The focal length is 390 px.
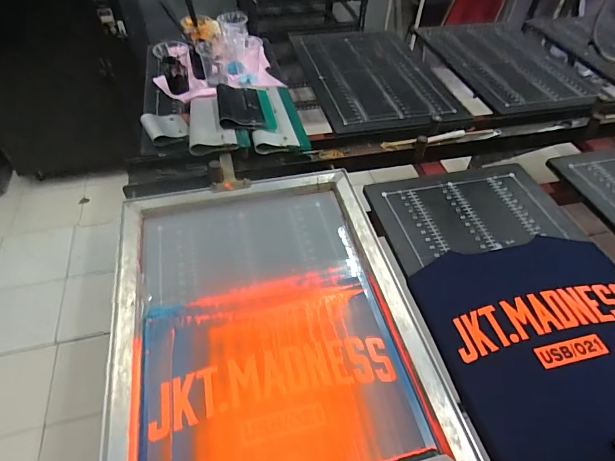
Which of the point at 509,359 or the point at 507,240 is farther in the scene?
the point at 507,240

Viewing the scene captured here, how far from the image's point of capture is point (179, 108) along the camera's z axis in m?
1.01

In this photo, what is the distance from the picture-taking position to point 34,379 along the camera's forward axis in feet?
4.32

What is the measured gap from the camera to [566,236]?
0.78 metres

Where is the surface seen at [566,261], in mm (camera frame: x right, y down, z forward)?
(484, 59, 727)

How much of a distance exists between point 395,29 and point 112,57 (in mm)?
1614

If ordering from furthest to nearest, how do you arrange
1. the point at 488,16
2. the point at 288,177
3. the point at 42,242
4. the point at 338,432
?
the point at 488,16, the point at 42,242, the point at 288,177, the point at 338,432

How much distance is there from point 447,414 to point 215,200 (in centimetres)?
55.9

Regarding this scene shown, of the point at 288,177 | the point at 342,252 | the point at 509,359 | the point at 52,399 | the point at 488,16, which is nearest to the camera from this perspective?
the point at 509,359

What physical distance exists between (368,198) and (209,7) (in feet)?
5.78

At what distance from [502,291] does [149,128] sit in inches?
32.07

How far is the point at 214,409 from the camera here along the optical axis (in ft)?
1.78

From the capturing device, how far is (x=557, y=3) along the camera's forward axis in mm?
2172

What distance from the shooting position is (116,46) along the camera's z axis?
1.53m

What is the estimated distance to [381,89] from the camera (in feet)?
3.64

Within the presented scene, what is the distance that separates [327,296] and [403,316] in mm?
132

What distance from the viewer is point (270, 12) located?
2152 millimetres

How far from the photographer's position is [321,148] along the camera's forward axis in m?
0.93

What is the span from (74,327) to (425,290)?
1341 millimetres

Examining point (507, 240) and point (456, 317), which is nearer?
point (456, 317)

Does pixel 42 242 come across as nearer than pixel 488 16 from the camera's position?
Yes

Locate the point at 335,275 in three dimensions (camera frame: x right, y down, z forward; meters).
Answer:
(0.050, 0.081, 0.692)

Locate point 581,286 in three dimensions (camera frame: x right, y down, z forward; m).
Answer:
(0.489, 0.100, 0.695)
